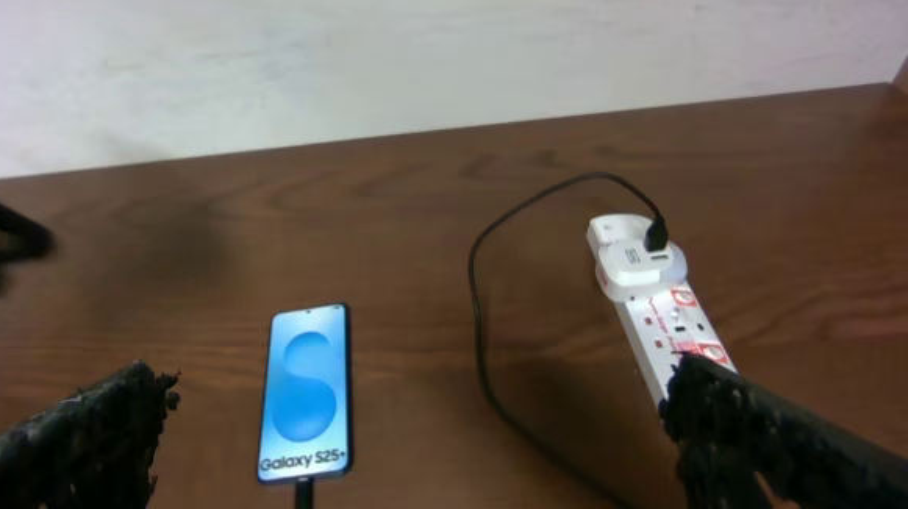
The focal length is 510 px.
Query: If a cloth is pulled across the picture starting from the left edge, which gets covered first: the phone @ (305, 445) or the white adapter @ (638, 274)?
Result: The phone
Query: Assuming grippers parked at each side edge of the image and the closer one picks things up, will the right gripper pick up the white adapter @ (638, 274)?
Result: Yes
Query: In photo terms, if a rope tied to the phone @ (305, 445) is pulled rightwards, does the phone @ (305, 445) move toward the centre or away from the centre?
Result: Toward the centre
